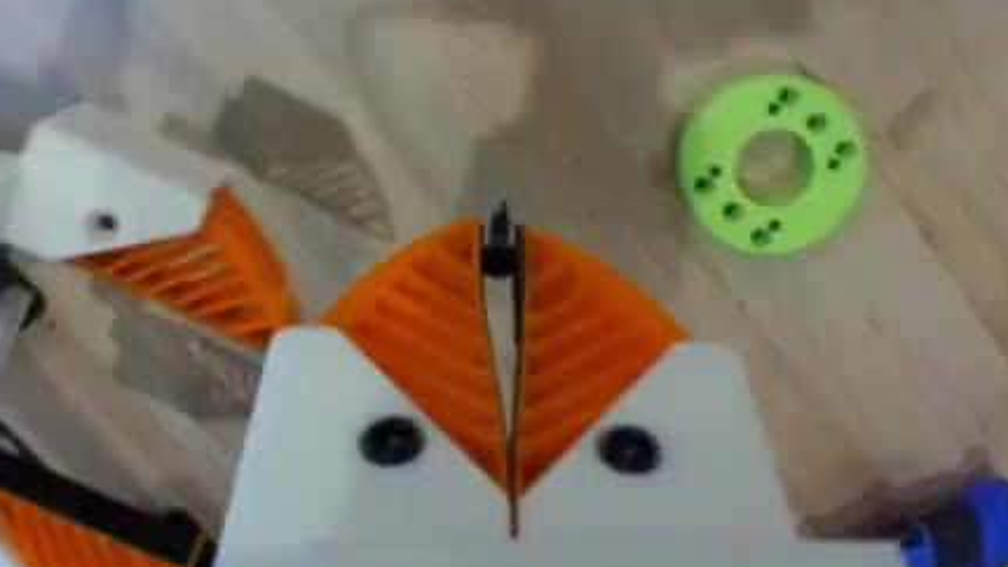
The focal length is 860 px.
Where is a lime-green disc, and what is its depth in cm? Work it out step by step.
Location: (760, 104)
Edge pixels: (678, 165), (866, 165)
Size in the image = 866 − 678 = 188 px
Physical size ≈ 8.9 cm
Depth = focal length × physical size / size in the image = 860 × 8.9 / 188 = 40.7 cm
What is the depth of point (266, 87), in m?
0.423
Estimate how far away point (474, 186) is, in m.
0.433
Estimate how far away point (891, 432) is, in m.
0.463
